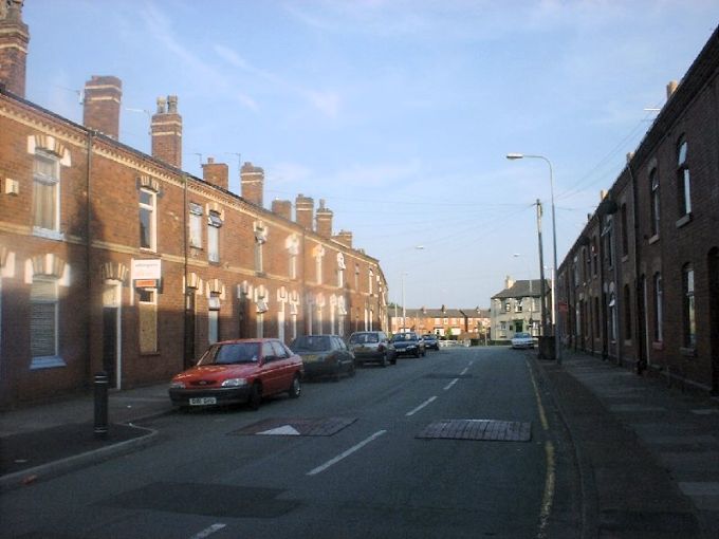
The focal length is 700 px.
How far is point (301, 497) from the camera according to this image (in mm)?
7539

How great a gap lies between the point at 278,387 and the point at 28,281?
6.28m

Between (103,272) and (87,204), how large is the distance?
1879 mm

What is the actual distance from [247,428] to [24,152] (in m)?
8.62

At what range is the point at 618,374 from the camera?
2392cm

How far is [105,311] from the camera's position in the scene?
1930 centimetres

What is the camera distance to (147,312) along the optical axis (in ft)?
70.1

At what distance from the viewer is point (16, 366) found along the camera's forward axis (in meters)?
15.4

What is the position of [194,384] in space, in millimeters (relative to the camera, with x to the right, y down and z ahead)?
(-3585, 2486, 15102)

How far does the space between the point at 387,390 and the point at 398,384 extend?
7.49ft

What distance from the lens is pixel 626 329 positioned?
26.9 meters

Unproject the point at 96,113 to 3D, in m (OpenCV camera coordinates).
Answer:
(-7.98, -4.74, 21.17)

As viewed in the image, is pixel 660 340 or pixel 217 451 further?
pixel 660 340

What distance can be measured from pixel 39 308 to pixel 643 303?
18214 mm

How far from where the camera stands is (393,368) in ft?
105

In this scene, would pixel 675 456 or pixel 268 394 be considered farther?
pixel 268 394

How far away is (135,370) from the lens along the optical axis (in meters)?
20.5

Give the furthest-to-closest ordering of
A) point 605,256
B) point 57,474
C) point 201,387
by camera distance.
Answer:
point 605,256, point 201,387, point 57,474

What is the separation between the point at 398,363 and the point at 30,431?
27.0m

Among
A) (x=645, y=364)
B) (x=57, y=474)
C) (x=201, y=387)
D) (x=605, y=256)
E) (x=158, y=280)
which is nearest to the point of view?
(x=57, y=474)

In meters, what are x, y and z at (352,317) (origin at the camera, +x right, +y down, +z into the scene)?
(-0.48, 3.36, 48.66)

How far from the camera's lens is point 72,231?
1777 centimetres

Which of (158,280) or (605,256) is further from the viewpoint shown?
(605,256)
